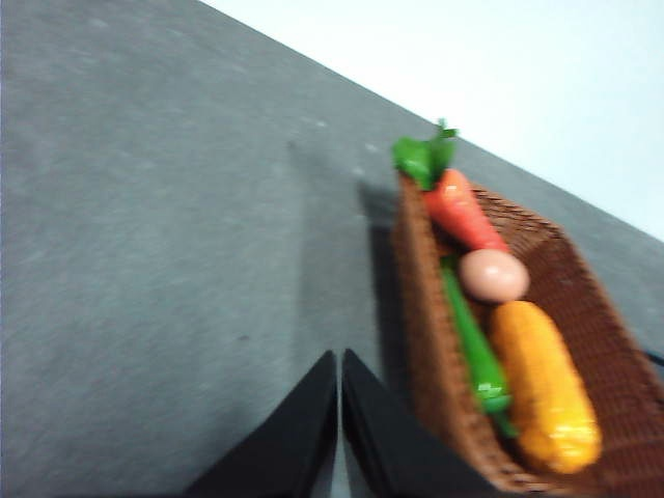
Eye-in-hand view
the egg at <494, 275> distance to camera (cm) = 37.3
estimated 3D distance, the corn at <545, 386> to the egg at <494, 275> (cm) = 11.0
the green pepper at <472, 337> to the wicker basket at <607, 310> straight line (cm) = 15.5
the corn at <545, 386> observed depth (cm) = 28.1
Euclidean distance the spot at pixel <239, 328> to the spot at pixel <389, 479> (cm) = 21.7
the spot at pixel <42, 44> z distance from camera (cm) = 39.3
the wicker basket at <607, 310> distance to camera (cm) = 38.3
